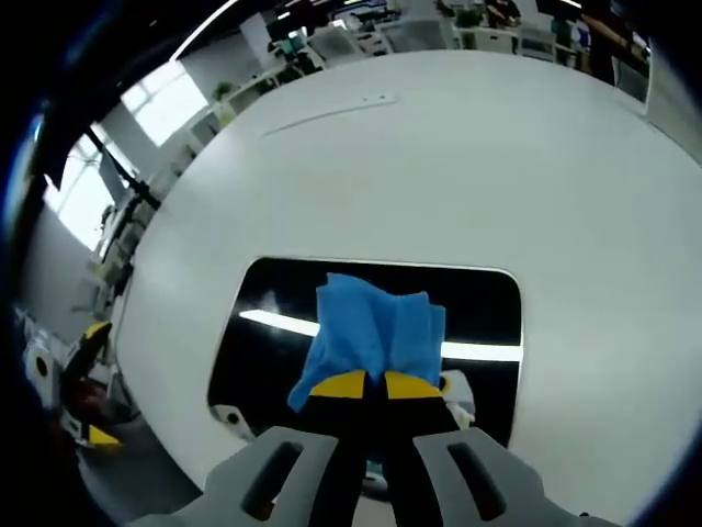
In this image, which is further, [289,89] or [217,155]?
[289,89]

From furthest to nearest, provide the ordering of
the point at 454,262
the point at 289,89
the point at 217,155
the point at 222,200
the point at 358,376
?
1. the point at 289,89
2. the point at 217,155
3. the point at 222,200
4. the point at 454,262
5. the point at 358,376

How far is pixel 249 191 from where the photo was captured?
0.957 feet

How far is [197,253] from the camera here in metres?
0.266

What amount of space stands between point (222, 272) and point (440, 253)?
0.738 feet

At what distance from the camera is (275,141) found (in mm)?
361

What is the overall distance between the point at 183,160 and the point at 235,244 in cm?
501.5

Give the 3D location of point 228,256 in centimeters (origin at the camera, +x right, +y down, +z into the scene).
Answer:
(-15.6, -1.4, 23.5)

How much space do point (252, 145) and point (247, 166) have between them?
0.097 m

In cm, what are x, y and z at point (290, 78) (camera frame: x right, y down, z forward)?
(-126.2, -327.9, 282.5)

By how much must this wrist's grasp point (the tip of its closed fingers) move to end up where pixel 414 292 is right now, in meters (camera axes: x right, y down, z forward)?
(0.021, -0.040, 0.018)

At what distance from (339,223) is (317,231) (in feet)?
0.072

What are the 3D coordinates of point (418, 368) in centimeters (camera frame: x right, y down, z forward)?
(2.7, 4.9, 10.4)

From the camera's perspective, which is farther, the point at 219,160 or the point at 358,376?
the point at 219,160

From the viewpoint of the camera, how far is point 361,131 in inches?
10.99

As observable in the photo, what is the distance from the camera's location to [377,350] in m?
0.112

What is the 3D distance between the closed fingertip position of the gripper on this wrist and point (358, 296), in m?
0.042

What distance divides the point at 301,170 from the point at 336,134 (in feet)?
0.276

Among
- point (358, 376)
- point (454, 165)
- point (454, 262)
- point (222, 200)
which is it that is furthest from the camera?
point (222, 200)

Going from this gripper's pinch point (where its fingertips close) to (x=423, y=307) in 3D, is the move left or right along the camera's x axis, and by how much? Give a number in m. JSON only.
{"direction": "right", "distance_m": 0.020}

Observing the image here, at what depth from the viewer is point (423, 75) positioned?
36.4 cm

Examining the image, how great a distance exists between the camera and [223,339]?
17.5cm

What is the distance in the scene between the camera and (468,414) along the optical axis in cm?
9.8

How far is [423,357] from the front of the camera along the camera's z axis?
106 mm

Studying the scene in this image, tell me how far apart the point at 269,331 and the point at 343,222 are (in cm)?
11.2

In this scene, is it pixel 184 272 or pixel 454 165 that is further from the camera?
pixel 184 272

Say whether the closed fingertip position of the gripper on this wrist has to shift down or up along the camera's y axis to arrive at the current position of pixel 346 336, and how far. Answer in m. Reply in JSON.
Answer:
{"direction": "up", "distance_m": 0.019}
